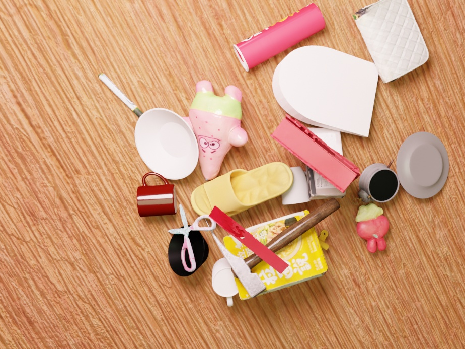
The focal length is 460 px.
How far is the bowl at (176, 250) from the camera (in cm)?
113.7
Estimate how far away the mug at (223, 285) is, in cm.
115.4
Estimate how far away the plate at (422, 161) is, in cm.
122.8
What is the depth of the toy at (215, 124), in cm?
110.6
